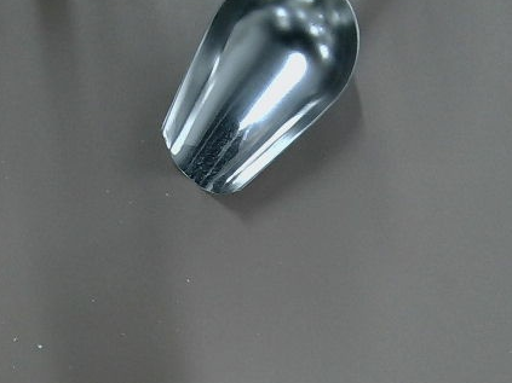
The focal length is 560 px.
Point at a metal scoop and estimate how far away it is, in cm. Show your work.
Location: (272, 63)
Edge pixels: (210, 27), (308, 124)
Apparent size = sqrt((308 - 210)**2 + (124 - 27)**2) = 138 px
Actual size ~ 9.1 cm
Distance = focal length * actual size / apparent size = 560 * 9.1 / 138 = 36.9 cm
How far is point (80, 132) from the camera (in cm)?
41.2
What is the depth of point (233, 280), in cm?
39.6
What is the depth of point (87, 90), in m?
0.412
